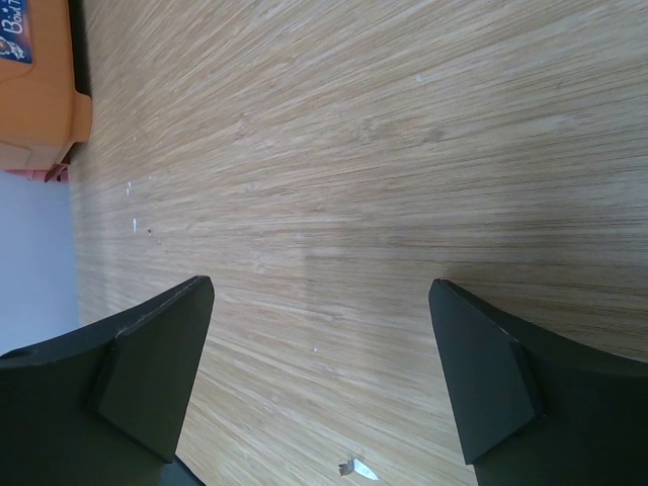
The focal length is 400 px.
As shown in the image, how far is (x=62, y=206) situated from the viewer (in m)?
0.735

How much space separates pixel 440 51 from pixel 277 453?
0.769 feet

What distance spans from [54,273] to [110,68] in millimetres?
455

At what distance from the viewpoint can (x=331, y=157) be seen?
0.630ft

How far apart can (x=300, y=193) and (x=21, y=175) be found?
709 millimetres

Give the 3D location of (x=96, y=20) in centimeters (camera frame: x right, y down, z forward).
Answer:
(-28.7, -27.8, 49.2)

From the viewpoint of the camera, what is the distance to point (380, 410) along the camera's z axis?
0.179 metres

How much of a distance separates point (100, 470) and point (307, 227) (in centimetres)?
14.3

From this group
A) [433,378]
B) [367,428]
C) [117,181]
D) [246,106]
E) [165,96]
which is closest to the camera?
[433,378]

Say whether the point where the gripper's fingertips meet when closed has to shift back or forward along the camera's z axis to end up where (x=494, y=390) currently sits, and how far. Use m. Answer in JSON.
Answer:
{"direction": "back", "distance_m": 0.055}

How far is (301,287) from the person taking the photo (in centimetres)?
21.5

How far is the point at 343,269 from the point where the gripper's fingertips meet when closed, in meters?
0.043

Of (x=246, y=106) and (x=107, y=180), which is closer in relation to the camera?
(x=246, y=106)

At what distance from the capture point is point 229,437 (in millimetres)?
290

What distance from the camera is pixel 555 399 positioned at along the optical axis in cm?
7.0

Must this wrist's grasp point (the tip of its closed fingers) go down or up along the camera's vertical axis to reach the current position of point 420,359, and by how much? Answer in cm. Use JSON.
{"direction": "down", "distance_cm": 3.0}

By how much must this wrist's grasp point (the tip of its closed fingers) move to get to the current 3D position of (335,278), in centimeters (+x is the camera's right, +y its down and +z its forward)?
(0.8, 0.0, 4.6)

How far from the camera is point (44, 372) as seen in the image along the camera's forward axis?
0.063 meters

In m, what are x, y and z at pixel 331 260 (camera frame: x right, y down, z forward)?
(0.003, 0.009, 0.196)

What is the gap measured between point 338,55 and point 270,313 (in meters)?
0.146

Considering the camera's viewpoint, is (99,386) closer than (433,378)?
Yes

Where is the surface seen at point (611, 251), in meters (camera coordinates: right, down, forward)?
(0.081, 0.003, 0.111)

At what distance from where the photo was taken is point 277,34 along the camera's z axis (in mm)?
218

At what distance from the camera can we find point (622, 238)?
0.109 metres

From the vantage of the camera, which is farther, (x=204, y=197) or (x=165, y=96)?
(x=165, y=96)

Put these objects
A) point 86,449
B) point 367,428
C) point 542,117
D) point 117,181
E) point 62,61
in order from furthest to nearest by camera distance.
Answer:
1. point 62,61
2. point 117,181
3. point 367,428
4. point 542,117
5. point 86,449

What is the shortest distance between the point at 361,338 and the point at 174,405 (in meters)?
0.092
